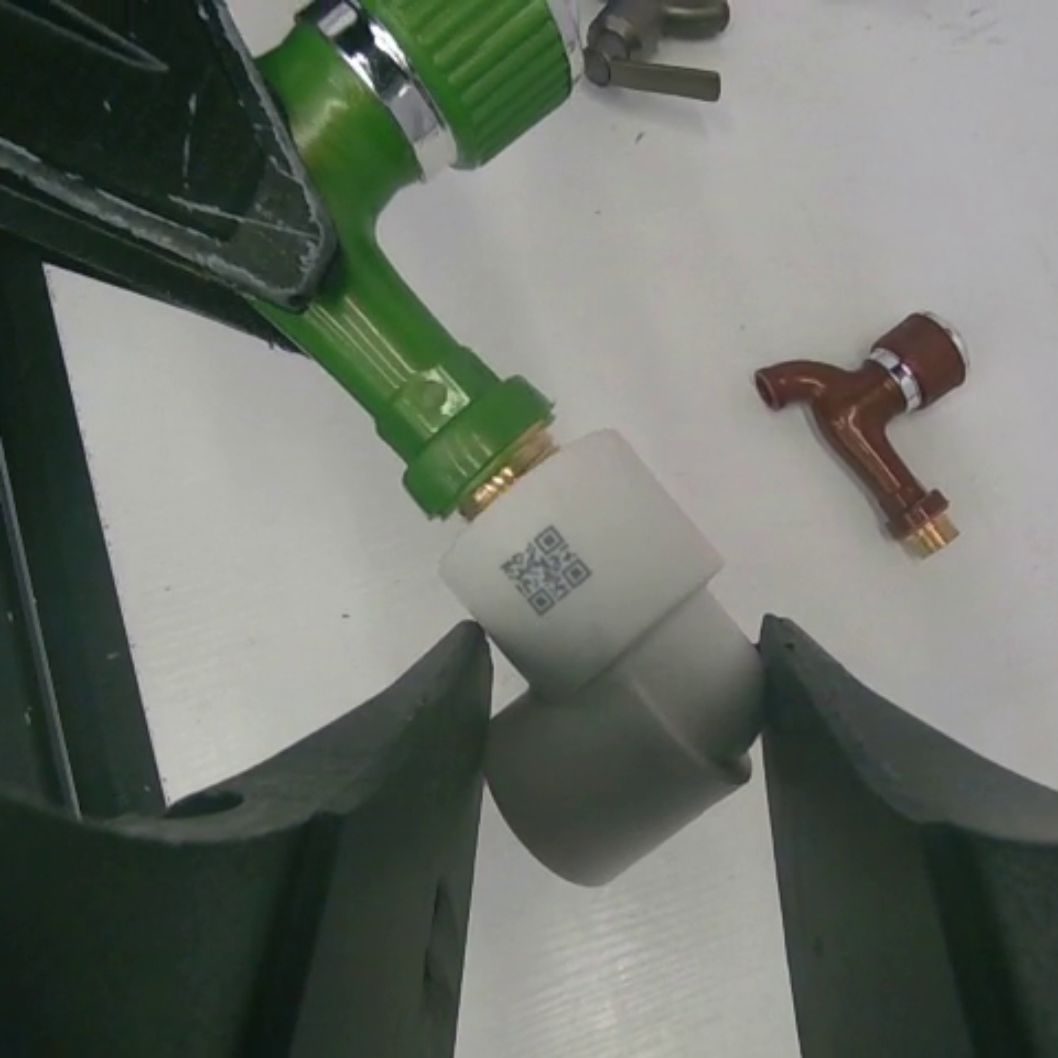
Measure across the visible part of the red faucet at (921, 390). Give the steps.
True span: about 6.8 cm
Endpoints: (845, 464), (962, 351)
Span in the image = sqrt((962 - 845)^2 + (464 - 351)^2) = 163 px
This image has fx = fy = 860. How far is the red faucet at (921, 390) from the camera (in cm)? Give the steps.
Depth = focal length * true span / span in the image = 860 * 6.8 / 163 = 35.9 cm
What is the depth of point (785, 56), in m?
0.430
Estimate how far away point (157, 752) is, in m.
0.322
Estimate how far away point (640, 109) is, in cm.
41.3
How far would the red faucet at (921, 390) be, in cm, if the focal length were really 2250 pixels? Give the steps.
Depth = focal length * true span / span in the image = 2250 * 6.8 / 163 = 93.9 cm
